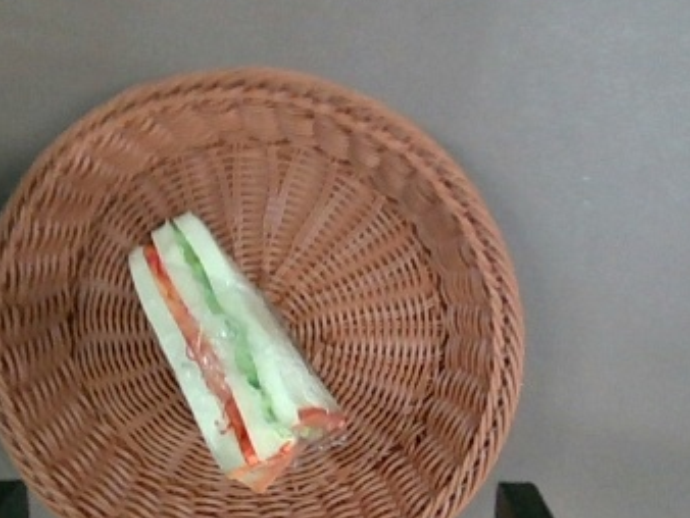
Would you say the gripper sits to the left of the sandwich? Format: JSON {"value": false}
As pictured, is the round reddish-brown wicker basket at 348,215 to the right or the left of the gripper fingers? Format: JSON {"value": "right"}
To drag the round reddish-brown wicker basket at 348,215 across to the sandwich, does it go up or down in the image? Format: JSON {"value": "down"}
